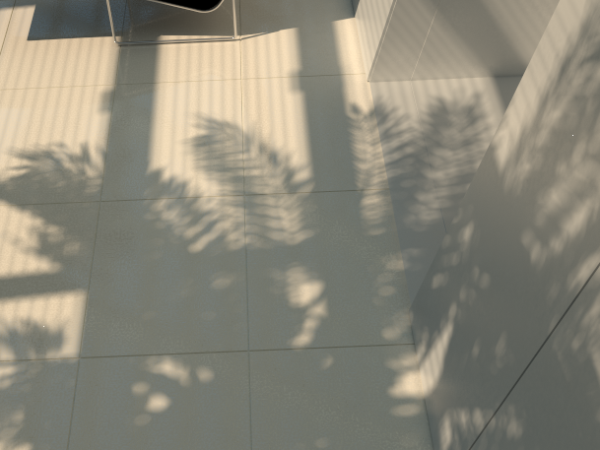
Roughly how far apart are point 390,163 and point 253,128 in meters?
0.88

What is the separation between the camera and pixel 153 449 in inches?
145

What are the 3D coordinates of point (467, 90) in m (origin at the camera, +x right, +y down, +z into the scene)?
(1.05, -0.83, 5.66)

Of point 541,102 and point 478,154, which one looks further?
point 478,154

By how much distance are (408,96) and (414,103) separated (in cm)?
8

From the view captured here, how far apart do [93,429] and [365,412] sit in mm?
1239

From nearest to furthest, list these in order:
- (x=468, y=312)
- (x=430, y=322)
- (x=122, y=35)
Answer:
(x=468, y=312) → (x=430, y=322) → (x=122, y=35)

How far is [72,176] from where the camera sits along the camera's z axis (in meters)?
5.06

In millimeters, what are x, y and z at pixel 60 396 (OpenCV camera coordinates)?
(-1119, 795, 3903)

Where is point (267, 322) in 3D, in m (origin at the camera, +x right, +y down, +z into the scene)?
(-0.16, 0.48, 4.24)

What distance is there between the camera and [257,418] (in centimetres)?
382

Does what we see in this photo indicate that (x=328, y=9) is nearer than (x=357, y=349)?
No

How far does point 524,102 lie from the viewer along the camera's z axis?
11.0 ft

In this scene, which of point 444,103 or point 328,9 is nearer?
point 444,103

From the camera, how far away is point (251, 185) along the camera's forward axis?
4999mm

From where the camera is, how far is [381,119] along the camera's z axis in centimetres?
544

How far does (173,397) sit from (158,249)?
3.25ft

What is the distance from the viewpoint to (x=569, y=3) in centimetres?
312

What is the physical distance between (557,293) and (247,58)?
11.7 feet

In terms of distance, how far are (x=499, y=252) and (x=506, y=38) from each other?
102 inches

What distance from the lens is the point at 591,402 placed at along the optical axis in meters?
2.56

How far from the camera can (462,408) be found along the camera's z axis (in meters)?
3.47

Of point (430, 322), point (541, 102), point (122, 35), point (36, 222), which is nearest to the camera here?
point (541, 102)
